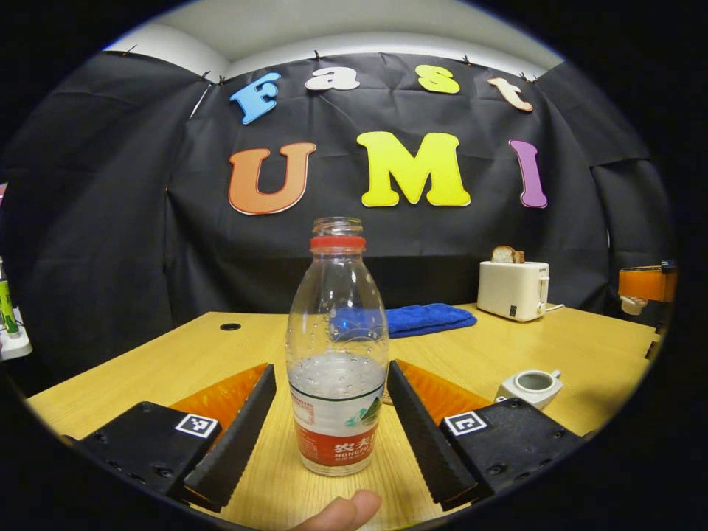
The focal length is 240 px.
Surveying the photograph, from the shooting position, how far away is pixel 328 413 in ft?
0.325

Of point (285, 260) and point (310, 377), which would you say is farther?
point (285, 260)

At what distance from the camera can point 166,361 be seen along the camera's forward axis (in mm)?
260

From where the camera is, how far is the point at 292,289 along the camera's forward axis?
660 millimetres

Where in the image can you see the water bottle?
(337, 354)

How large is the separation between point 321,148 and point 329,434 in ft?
2.552

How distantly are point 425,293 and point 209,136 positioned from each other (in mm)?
997

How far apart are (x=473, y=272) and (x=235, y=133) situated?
98.7 centimetres

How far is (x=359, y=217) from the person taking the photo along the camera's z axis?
644 millimetres

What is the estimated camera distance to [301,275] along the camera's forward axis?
653 millimetres

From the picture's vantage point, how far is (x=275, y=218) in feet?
2.130

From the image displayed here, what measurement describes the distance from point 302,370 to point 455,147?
2.761 ft

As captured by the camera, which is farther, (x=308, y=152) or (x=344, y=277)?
(x=308, y=152)

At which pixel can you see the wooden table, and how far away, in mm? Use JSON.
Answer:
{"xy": [469, 354], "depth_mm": 335}

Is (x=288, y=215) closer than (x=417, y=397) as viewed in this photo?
No

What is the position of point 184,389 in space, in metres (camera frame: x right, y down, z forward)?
(-0.212, 0.179, 0.201)

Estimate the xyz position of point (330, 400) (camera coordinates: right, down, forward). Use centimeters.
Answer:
(-1.0, 7.6, 9.9)

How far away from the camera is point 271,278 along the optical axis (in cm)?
65.6

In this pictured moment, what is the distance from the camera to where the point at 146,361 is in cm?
24.1
